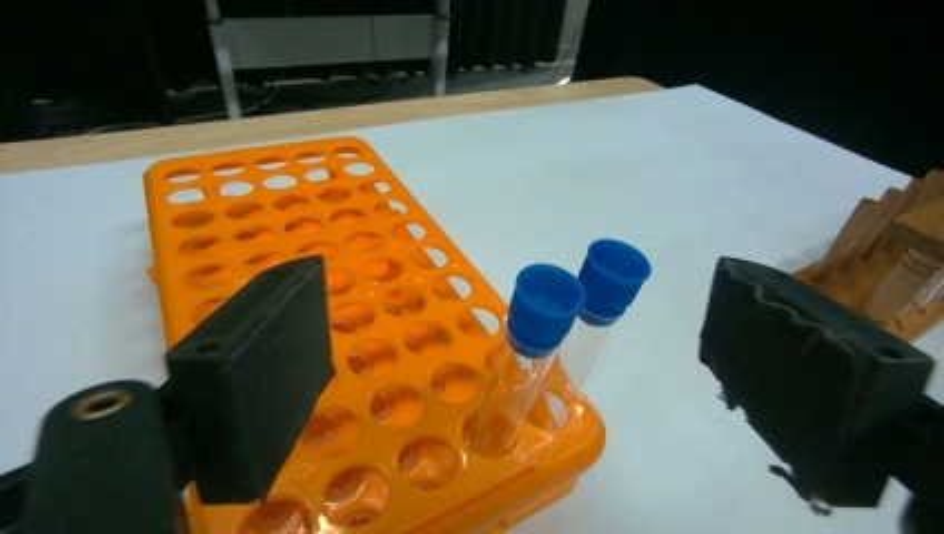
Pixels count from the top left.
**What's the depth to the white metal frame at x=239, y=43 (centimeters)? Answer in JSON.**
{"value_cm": 150.7}

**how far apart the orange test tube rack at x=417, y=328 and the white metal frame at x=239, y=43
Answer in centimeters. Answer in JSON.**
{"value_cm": 166.2}

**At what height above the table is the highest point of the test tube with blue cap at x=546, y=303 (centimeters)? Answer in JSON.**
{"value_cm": 11.6}

